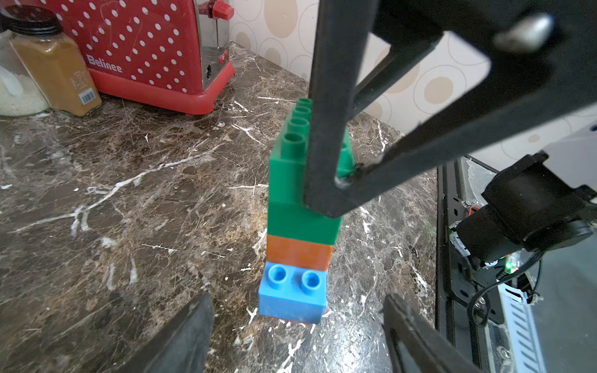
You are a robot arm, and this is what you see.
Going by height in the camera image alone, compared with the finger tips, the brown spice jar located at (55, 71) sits higher.
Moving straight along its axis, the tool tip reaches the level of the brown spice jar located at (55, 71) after 0.22 meters.
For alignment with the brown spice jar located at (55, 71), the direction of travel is left.
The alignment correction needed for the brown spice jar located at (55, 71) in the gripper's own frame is 0.29 meters left and 0.09 meters up.
